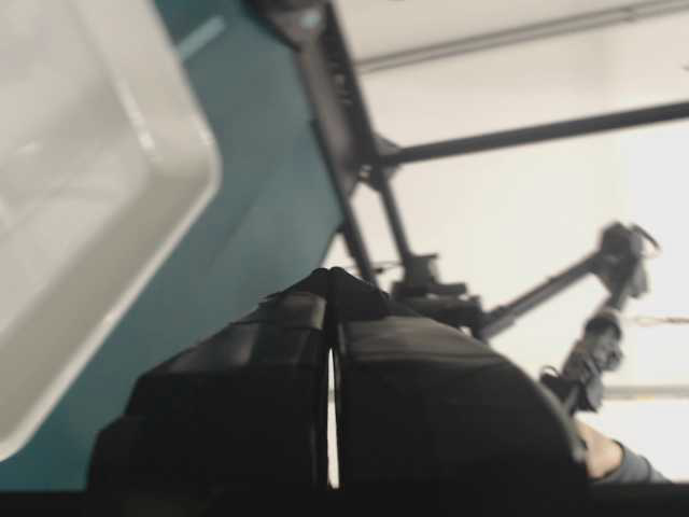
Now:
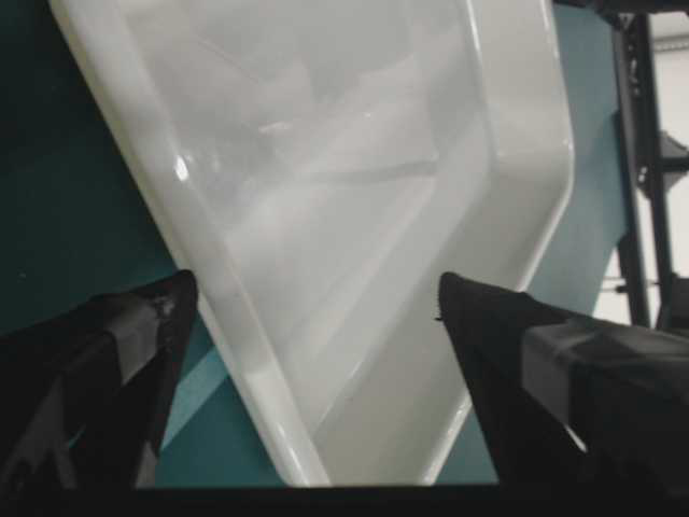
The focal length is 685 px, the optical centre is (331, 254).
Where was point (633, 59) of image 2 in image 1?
[338, 75]
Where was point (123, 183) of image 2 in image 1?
out of view
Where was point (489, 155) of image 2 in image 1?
[146, 162]
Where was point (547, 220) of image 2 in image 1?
[187, 208]
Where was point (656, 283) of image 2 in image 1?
[399, 263]
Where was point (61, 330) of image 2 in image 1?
on the gripper
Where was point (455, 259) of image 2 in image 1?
[103, 244]
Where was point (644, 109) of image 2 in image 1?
[355, 116]
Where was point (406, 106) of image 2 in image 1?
[35, 128]
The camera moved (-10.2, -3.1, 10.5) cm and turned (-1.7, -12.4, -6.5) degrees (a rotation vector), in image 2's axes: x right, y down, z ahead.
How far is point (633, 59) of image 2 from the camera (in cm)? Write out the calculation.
In image 1: (338, 75)
Lens distortion: small
Corrected for the turn = (338, 75) rotated by (1.7, 12.4, 6.5) degrees = (512, 58)
Disparity in x = 512 - 633 = -121 px
Pixels from centre = 512 - 331 = 181 px
Depth = (focal length * move right - pixels from centre * move ahead) / disparity = (685 * (-10.2) - 181 * 10.5) / (-121) = (-6987 - 1900.5) / (-121) = -8887.5 / (-121) = 73.5 cm
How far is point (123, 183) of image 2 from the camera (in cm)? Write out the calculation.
In image 1: out of view, so can't triangulate
Depth by eye: about 17.1 cm
